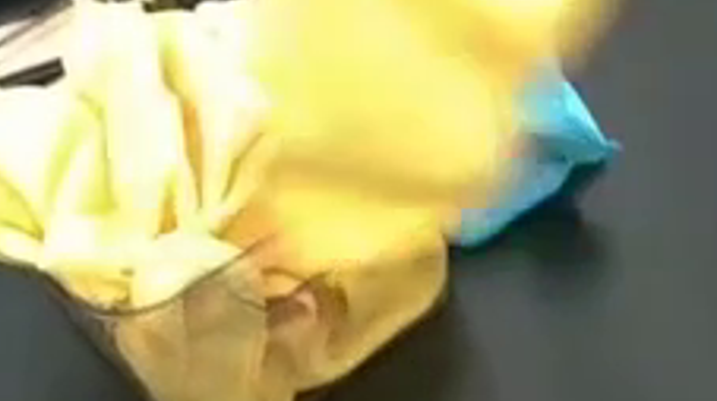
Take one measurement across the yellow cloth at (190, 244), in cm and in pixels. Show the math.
Real span: about 17.6 cm
Endpoints: (67, 72), (297, 393)
Span in pixels = sqrt((297 - 67)^2 + (393 - 72)^2) = 395 px
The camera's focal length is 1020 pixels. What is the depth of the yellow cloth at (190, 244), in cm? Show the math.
Depth = focal length * real span / span in pixels = 1020 * 17.6 / 395 = 45.4 cm
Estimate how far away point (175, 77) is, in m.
0.441
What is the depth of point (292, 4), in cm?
28.8
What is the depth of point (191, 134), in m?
0.423
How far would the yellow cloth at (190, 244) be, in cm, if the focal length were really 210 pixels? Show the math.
Depth = focal length * real span / span in pixels = 210 * 17.6 / 395 = 9.4 cm
